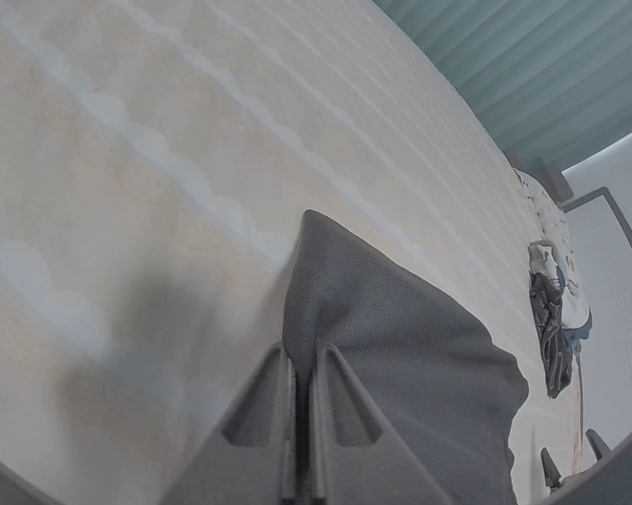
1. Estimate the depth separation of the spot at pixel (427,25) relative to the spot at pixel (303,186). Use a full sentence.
From the viewpoint, the spot at pixel (427,25) is farther than the spot at pixel (303,186) by approximately 79.2 centimeters.
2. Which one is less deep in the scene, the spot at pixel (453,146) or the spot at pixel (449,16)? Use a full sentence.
For the spot at pixel (453,146) versus the spot at pixel (449,16), closer to the camera is the spot at pixel (453,146).
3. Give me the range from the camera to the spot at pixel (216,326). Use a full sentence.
The range from the camera to the spot at pixel (216,326) is 10.0 centimeters.
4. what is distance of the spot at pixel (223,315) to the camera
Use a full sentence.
The estimated depth of the spot at pixel (223,315) from the camera is 10.4 centimeters.
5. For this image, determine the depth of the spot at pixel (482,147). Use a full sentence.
In this image, the depth of the spot at pixel (482,147) is roughly 69.8 centimeters.
